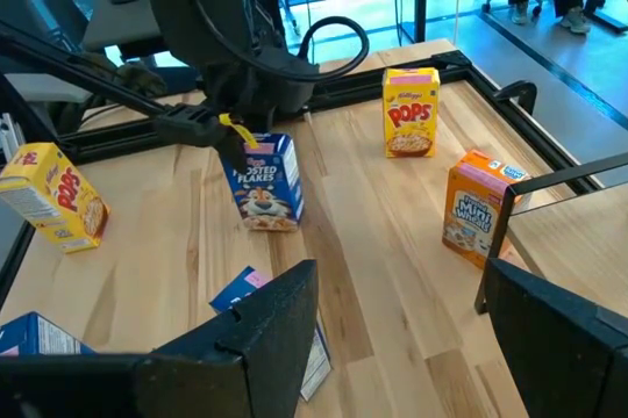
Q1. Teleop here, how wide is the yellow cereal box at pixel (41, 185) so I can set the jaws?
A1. 3.1 inches

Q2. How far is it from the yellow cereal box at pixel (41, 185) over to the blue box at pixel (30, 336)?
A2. 8.7 inches

